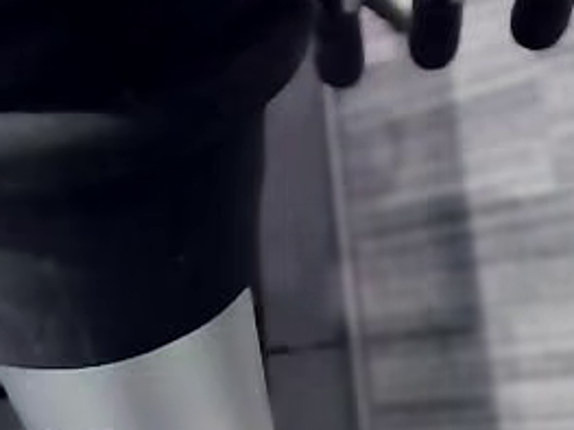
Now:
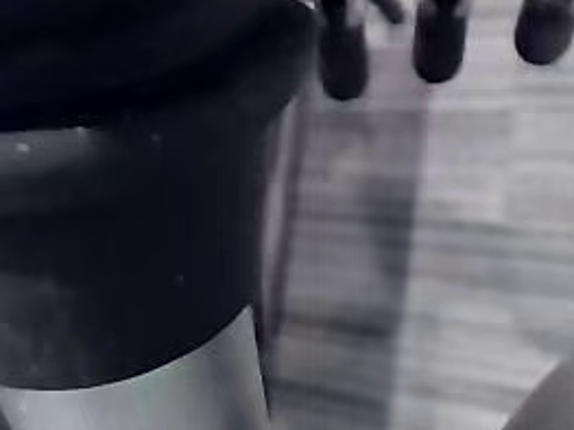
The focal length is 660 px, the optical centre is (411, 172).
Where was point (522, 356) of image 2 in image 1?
out of view
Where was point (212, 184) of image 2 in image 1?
on the gripper
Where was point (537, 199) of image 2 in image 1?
out of view
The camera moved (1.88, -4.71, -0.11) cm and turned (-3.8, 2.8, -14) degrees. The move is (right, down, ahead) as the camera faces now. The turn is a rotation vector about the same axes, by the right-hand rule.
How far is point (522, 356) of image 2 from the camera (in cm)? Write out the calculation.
In image 1: out of view, so can't triangulate
Estimated depth ≈ 63.4 cm
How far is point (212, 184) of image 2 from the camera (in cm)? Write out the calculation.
In image 1: it moves with the camera, so can't triangulate
Estimated depth ≈ 6.2 cm
